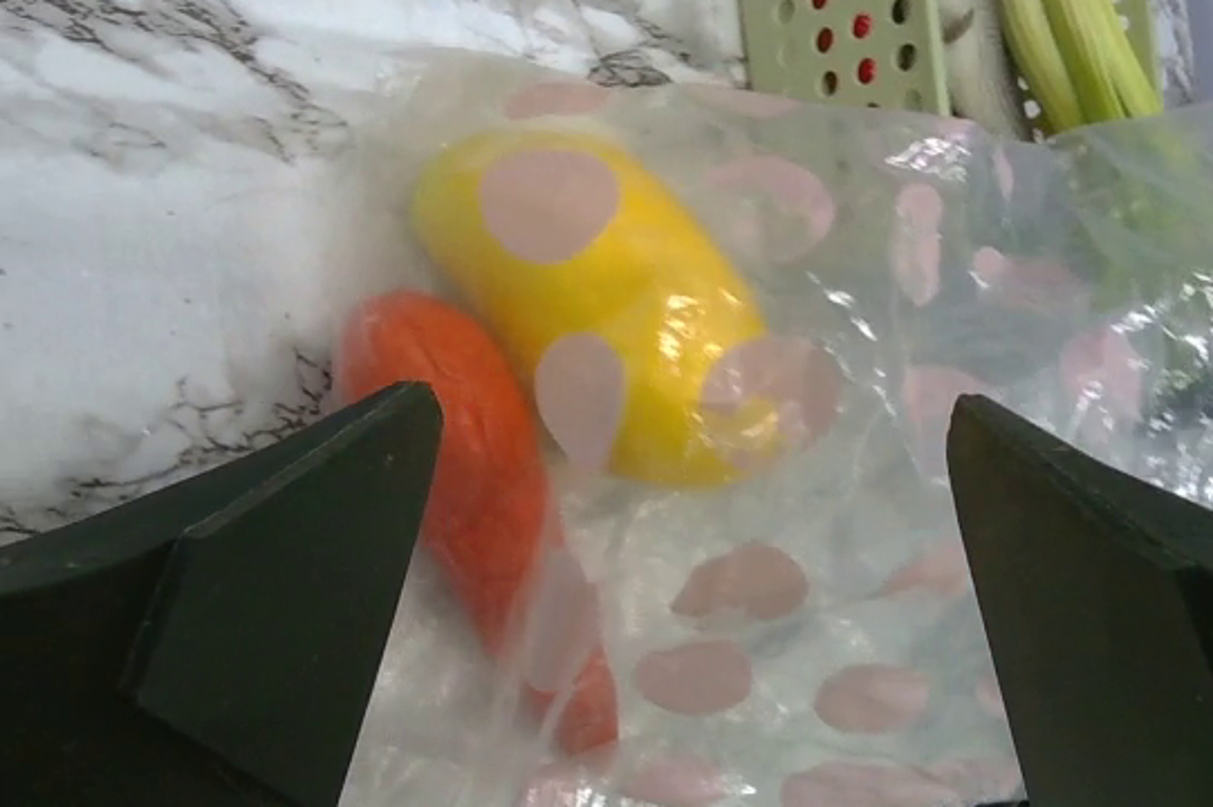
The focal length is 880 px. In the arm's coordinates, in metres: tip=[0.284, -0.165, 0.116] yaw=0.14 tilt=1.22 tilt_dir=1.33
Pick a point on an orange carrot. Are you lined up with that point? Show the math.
Orange carrot: at (494, 521)
Spot straight below the gripper: (500, 428)
Offset right in the picture ≈ 0.002 m
Offset up in the picture ≈ -0.020 m
Picture right, in the arm's axes = (cos(yaw), sin(yaw)) = (cos(0.14), sin(0.14)) = (0.990, 0.140)
Picture up, in the arm's axes = (-sin(yaw), cos(yaw)) = (-0.140, 0.990)
Move = offset right × picture right + offset up × picture up = 0.002 × (0.990, 0.140) + (-0.020) × (-0.140, 0.990) = (0.005, -0.020) m
Goal = tip + move = (0.284, -0.165) + (0.005, -0.020) = (0.289, -0.185) m
Length of the move = √(0.005² + (-0.020)²) = 0.021 m
Lined up (within 0.02 m)? 0.021 ≥ 0.02, so no
